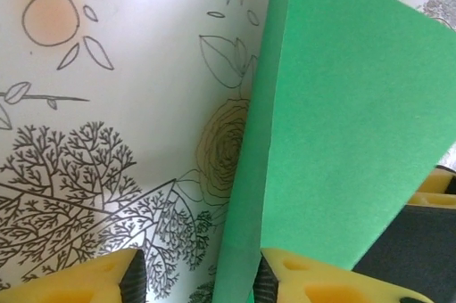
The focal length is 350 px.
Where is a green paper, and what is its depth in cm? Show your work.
Position in the image: (371, 85)
Endpoints: (244, 137), (427, 173)
Apparent size = √((427 − 244)² + (173 − 137)²) = 187 px
True size ≈ 6.6 cm
Depth = focal length × true size ÷ apparent size = 350 × 6.6 ÷ 187 = 12.4 cm
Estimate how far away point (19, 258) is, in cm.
8.2
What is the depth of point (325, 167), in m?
0.12
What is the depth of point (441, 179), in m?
0.16
